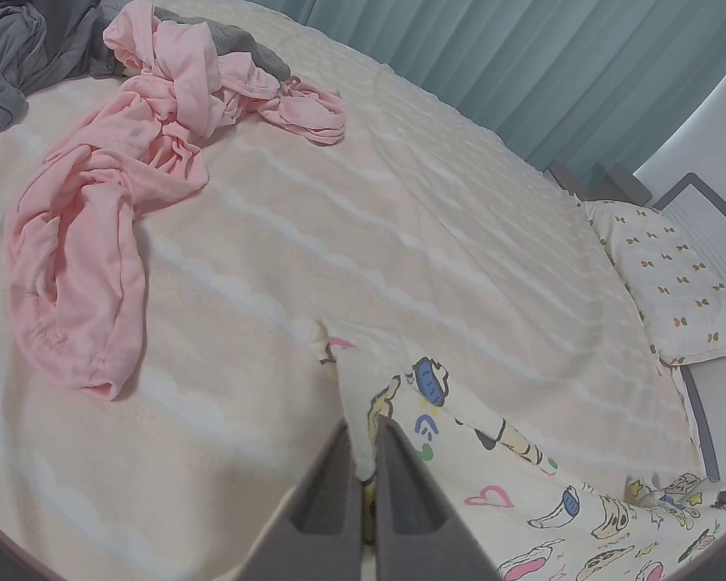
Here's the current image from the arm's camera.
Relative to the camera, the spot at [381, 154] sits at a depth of 0.383 m.
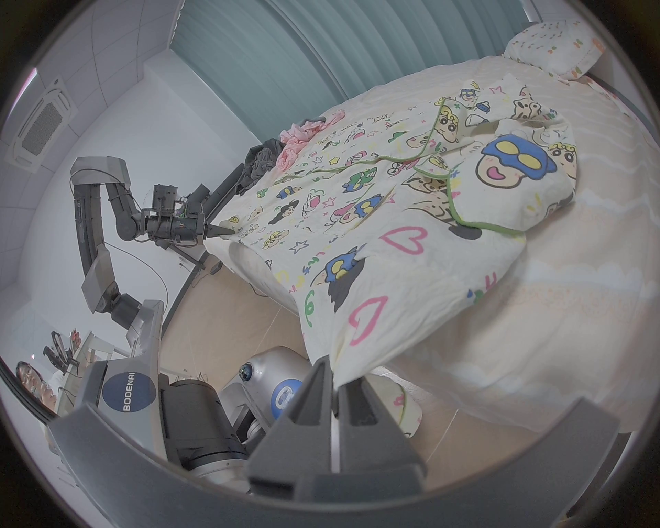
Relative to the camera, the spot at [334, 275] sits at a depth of 0.129 m.
